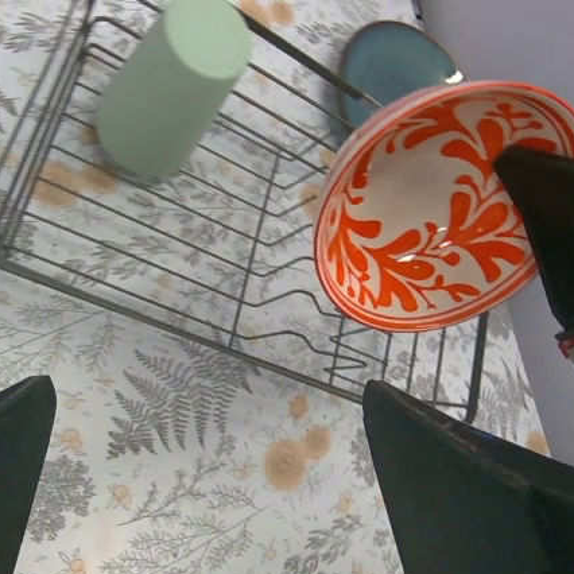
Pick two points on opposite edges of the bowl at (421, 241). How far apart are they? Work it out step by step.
Real span ≈ 10.9 cm
Edges: (381, 327), (501, 81)
Span in the image = √((501 - 381)² + (327 - 81)²) = 274 px
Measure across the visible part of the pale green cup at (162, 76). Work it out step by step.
Real span ≈ 6.7 cm
Edges: (132, 56), (216, 112)
Span in the image = √((216 - 132)² + (112 - 56)²) = 101 px
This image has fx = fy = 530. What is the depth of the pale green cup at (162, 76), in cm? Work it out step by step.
Depth = focal length × real span / span in the image = 530 × 6.7 / 101 = 35.2 cm
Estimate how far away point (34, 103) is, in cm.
43.1
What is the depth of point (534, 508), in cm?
7.0
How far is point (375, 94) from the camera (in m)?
0.59
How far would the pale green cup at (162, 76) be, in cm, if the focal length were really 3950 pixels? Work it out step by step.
Depth = focal length × real span / span in the image = 3950 × 6.7 / 101 = 262.0 cm
